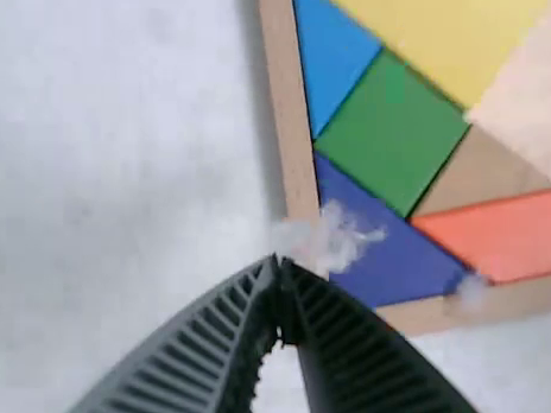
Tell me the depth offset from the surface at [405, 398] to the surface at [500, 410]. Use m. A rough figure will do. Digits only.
0.09
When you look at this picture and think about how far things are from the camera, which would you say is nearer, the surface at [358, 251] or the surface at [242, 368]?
surface at [242, 368]
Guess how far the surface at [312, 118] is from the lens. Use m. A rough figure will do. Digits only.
0.16
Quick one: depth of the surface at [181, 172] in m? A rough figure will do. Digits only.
0.17
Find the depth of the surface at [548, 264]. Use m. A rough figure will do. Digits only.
0.17
